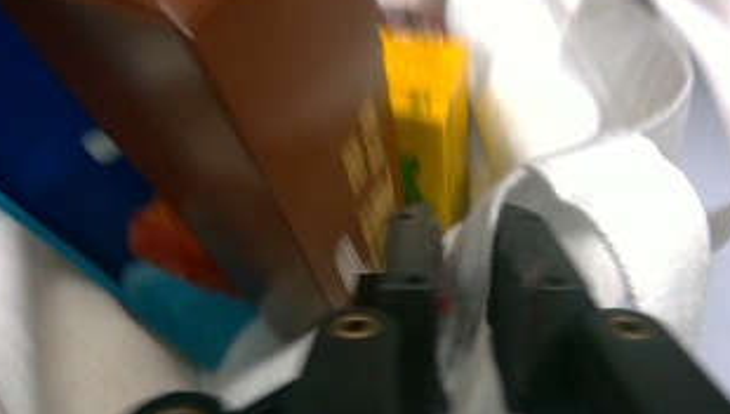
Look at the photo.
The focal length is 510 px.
> Out of pixel (257, 321) and pixel (208, 285), which is closer in?
pixel (208, 285)
> Depth to pixel (180, 252), please. In centimeters, please. No need to be exact.
roughly 19 cm
> From this vantage point, how far off is pixel (707, 337)? In centimeters, please. No need to be exact.
roughly 22 cm
> Is pixel (140, 24) nearer the camera than pixel (71, 118), or is it the reverse?
pixel (140, 24)
